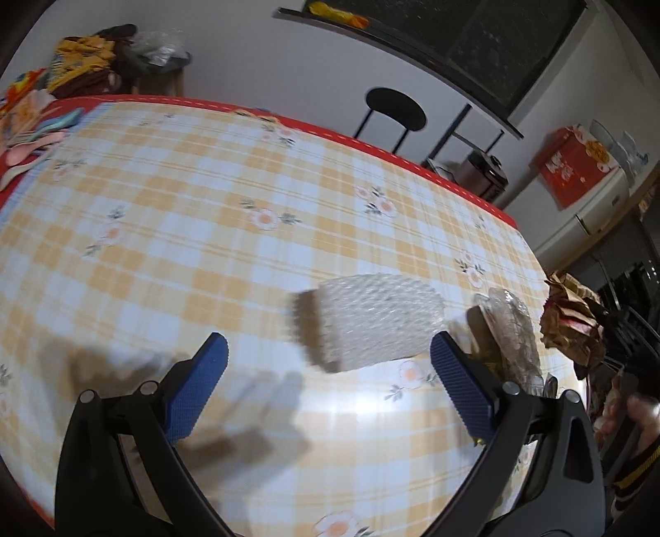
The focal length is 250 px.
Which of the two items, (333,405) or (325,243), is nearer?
(333,405)

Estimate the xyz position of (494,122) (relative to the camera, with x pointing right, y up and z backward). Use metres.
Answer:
(0.978, 0.850, -1.103)

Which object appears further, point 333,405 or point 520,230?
point 520,230

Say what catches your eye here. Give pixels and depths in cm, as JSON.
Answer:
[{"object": "bench", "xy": [206, 215], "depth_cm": 23.7}, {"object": "white foam sleeve", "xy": [371, 322], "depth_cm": 18.9}]

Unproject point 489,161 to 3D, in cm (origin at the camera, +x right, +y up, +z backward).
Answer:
(82.5, 53.5, -104.7)

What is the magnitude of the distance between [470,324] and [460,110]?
131.2 cm

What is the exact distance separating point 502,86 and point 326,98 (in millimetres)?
1146

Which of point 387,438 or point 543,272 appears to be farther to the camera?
point 543,272

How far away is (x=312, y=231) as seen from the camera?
275 mm

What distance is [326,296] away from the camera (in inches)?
7.56

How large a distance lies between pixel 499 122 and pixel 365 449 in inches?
66.74

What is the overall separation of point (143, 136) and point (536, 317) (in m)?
0.748

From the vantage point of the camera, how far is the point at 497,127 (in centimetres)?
112.9

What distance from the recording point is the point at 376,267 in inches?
11.11

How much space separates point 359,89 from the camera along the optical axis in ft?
3.195

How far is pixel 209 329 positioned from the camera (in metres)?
0.182

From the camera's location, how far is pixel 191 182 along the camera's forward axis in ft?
0.822

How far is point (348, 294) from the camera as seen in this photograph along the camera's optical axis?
19.2cm
